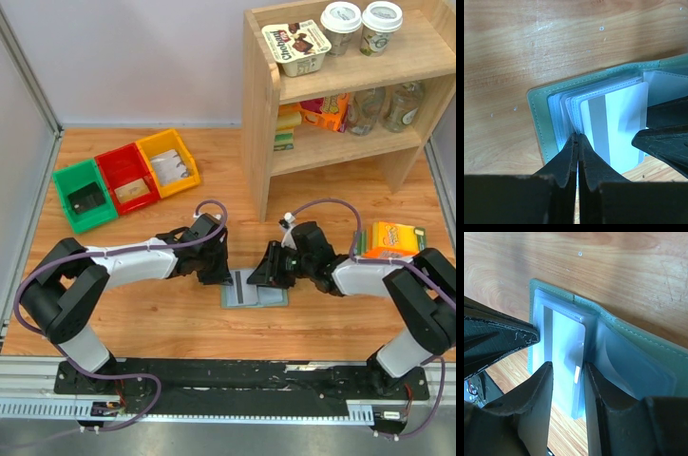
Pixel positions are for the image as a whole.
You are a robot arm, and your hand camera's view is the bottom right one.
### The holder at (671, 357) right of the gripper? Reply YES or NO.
YES

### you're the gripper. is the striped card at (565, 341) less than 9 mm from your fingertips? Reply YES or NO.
NO

